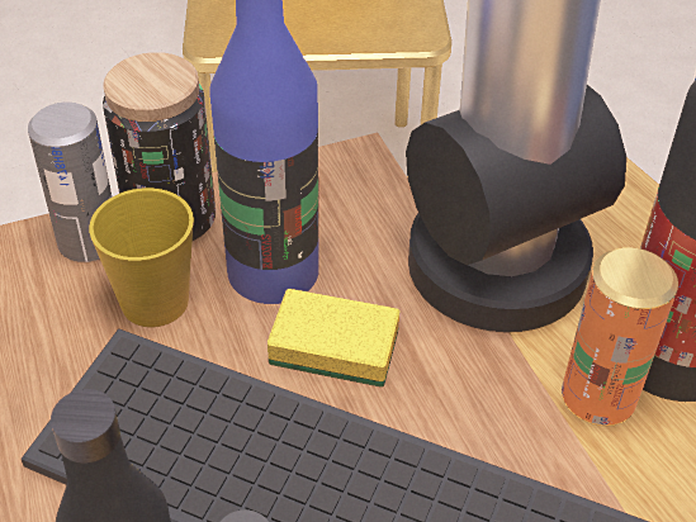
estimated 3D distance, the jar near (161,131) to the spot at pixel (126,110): 30 mm
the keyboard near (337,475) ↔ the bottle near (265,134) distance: 236 mm
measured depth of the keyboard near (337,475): 710 mm
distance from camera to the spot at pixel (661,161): 2209 mm
